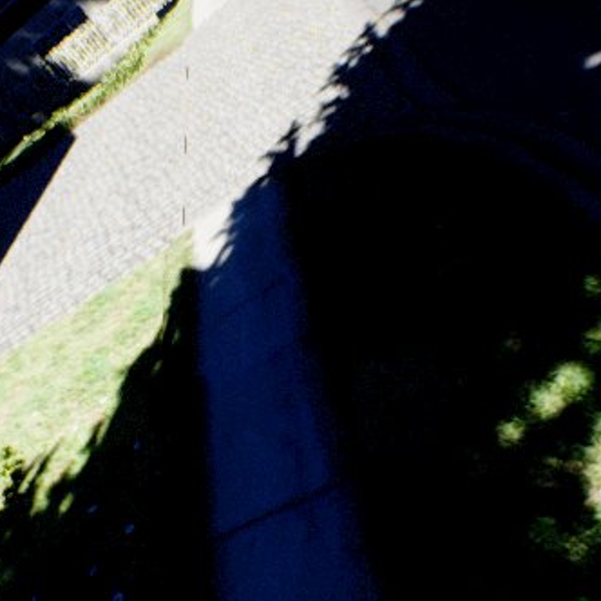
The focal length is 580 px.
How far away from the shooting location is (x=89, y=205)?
10.5 meters

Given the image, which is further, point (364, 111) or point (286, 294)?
point (364, 111)

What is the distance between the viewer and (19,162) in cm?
1790

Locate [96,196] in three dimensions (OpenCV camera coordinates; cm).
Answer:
(-387, -195, 1061)

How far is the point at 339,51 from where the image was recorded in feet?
27.8

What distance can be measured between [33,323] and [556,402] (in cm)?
732

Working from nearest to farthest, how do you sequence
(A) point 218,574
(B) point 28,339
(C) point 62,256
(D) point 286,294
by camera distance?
(A) point 218,574 → (D) point 286,294 → (B) point 28,339 → (C) point 62,256

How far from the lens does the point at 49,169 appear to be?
47.6 feet

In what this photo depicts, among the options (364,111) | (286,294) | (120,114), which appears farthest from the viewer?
(120,114)

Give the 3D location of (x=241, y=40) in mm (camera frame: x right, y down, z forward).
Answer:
(-1263, -5243, 11792)

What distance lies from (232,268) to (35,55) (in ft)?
74.9

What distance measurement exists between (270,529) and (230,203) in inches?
170

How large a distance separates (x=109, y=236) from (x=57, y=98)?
54.6 ft

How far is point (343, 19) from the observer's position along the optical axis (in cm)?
931

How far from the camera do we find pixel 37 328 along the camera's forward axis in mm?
8006

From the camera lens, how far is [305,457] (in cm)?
381

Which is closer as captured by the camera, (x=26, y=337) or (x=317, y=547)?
(x=317, y=547)

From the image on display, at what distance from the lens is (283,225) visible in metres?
5.94

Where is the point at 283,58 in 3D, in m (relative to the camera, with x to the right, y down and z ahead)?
(-0.34, -3.92, 9.54)

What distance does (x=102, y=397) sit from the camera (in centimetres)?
585

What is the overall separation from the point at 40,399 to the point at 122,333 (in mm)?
1280

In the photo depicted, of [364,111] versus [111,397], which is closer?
[111,397]

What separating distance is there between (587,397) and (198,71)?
37.2 feet
